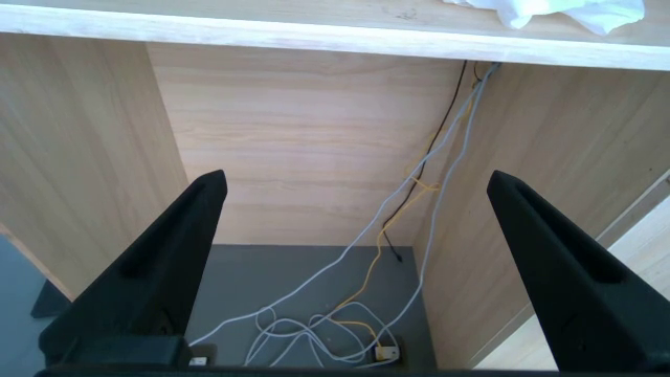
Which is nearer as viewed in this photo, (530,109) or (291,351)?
(530,109)

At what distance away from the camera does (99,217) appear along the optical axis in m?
0.622

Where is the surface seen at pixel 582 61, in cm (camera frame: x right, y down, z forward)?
(17.6, -9.7, 25.5)

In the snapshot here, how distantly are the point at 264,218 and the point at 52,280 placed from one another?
25.46 inches

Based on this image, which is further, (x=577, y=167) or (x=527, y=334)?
(x=527, y=334)

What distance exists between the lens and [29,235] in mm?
481

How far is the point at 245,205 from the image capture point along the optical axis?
111.1 centimetres

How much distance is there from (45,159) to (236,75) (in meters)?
0.417

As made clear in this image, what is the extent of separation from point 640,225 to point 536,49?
0.325m

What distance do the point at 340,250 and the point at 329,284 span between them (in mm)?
133

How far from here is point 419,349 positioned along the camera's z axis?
106.2 cm

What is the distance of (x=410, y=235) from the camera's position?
48.26 inches

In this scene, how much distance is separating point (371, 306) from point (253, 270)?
400mm

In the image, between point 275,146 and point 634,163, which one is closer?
point 634,163

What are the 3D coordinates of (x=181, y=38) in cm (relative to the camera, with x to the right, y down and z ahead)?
(-10.3, -10.7, 23.9)

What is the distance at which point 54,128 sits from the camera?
509 millimetres

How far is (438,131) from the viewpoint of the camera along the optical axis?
0.923 meters

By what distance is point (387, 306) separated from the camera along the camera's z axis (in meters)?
1.132

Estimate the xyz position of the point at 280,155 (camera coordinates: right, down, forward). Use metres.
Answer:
(-0.151, -0.112, 0.971)

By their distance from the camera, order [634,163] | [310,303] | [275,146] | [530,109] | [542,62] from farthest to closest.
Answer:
[310,303]
[275,146]
[530,109]
[634,163]
[542,62]

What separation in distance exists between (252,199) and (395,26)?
0.906 meters

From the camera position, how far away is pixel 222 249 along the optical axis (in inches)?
48.50

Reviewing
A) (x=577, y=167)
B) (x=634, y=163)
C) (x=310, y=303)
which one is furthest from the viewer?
(x=310, y=303)
